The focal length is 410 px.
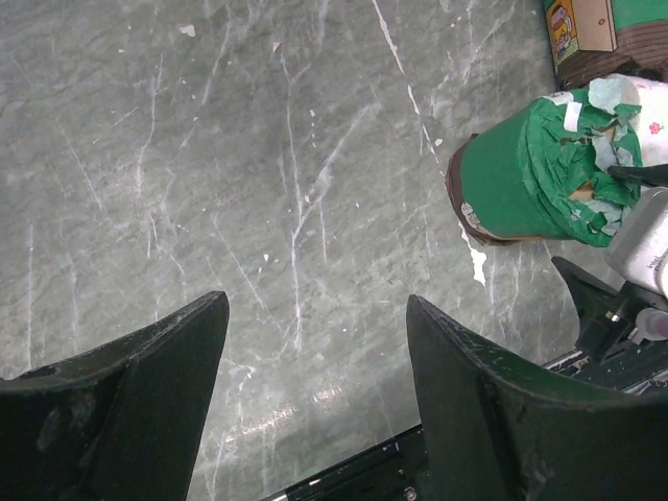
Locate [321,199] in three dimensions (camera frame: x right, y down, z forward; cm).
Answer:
(-1.1, -5.1, 39.2)

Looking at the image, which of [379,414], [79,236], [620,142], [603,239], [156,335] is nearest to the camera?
[156,335]

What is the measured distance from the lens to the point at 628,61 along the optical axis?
0.343 m

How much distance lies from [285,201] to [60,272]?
8.26 inches

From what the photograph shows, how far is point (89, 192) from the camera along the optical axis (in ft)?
1.190

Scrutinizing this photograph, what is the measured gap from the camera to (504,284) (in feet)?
1.374

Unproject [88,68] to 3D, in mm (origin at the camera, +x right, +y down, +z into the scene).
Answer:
(-220, -166, 363)

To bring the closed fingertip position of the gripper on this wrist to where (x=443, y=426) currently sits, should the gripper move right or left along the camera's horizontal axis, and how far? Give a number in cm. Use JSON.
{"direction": "right", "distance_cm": 2.3}

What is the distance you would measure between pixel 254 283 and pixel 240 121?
0.499 feet

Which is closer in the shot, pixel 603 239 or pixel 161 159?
pixel 603 239

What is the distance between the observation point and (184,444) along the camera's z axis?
0.109 m

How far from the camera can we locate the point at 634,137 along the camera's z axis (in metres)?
0.313

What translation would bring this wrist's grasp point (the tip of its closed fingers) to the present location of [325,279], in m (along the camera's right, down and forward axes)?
(-0.009, 0.006, 0.243)

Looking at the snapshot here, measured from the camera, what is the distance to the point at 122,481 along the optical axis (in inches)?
3.16

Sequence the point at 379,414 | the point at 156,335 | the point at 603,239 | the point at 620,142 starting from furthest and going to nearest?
the point at 379,414 → the point at 620,142 → the point at 603,239 → the point at 156,335

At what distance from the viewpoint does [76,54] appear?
36.2 centimetres

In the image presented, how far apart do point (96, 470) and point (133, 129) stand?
0.361 metres

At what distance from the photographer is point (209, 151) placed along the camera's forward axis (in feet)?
1.240

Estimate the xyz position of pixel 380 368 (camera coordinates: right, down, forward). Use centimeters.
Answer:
(4.6, 11.3, 40.0)

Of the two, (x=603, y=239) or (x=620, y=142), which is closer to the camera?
(x=603, y=239)

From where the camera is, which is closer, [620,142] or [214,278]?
[620,142]

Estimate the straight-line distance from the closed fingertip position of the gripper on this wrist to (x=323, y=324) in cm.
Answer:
24.8

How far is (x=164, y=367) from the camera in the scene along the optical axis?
0.097 meters

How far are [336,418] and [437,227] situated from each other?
21.2 centimetres

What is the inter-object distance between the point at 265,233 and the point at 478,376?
326mm

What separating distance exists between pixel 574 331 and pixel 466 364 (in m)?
0.422

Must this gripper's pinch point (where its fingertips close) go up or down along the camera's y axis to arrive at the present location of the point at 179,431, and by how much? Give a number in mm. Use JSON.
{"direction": "down", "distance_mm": 27}
